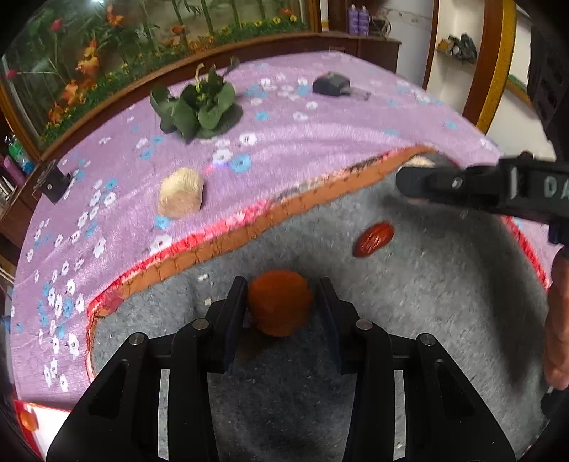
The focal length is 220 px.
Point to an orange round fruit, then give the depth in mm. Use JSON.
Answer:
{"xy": [279, 305], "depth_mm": 104}

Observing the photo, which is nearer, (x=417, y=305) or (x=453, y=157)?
(x=417, y=305)

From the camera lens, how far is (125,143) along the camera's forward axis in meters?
0.293

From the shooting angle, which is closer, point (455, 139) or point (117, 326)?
point (117, 326)

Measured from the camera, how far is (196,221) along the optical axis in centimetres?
17.2

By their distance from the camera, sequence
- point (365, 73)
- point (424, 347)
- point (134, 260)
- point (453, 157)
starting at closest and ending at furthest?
1. point (424, 347)
2. point (134, 260)
3. point (453, 157)
4. point (365, 73)

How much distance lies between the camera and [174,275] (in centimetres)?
14.0

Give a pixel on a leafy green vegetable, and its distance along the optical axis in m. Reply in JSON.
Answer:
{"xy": [199, 103], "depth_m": 0.242}

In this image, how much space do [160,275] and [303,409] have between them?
0.129 meters

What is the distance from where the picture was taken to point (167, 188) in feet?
0.517

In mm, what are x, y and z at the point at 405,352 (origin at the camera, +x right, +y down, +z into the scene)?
(46, 44, 63)

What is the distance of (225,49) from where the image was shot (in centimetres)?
81.7

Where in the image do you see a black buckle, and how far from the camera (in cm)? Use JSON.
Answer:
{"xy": [332, 85], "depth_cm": 26.6}

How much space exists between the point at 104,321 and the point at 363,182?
0.242m

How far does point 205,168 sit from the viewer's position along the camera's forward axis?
21.1 centimetres

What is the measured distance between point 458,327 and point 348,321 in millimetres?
103

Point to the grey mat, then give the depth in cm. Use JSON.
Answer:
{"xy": [426, 302], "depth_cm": 11.8}

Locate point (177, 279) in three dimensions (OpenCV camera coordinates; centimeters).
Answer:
(-7.3, 3.3, 13.9)

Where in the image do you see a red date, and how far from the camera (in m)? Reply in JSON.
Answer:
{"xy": [373, 240], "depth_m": 0.131}

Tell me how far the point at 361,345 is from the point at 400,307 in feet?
0.232

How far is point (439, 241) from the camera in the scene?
139mm

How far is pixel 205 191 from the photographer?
7.61 inches

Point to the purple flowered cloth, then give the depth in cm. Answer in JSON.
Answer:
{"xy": [302, 142], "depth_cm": 21.6}
